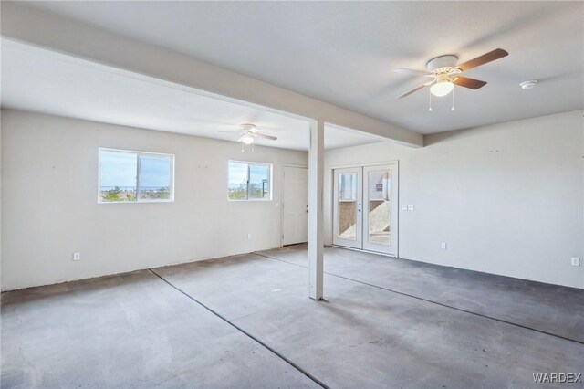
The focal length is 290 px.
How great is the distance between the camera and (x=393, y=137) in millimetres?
5094

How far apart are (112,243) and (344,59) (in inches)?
184

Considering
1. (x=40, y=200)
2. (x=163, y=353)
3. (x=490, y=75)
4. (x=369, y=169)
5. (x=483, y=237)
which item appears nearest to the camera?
(x=163, y=353)

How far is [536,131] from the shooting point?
14.9ft

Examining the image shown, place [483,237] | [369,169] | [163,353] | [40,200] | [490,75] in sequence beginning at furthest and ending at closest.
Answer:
[369,169] → [483,237] → [40,200] → [490,75] → [163,353]

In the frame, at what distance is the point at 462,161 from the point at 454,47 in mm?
3512

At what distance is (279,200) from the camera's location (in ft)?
24.2

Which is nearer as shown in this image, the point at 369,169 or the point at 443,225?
the point at 443,225

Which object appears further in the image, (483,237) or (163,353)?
(483,237)

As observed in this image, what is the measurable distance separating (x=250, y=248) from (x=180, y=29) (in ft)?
17.2

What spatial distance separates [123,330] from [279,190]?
193 inches

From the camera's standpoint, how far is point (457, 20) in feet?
6.75

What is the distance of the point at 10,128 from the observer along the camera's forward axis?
402 centimetres

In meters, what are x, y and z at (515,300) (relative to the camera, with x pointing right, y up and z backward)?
(2.91, -1.38, -3.71)

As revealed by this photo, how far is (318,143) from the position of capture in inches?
149

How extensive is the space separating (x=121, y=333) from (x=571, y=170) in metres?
6.24

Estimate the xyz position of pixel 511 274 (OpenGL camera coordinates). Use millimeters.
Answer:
(3661, -1332, -4758)

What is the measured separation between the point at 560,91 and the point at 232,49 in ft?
12.7

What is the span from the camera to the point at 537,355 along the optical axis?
245cm

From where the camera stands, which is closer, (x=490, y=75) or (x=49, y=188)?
(x=490, y=75)

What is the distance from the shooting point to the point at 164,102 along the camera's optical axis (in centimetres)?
376

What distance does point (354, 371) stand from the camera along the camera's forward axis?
7.36ft

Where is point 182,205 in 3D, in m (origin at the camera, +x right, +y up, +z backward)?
(-2.18, -0.23, -5.70)
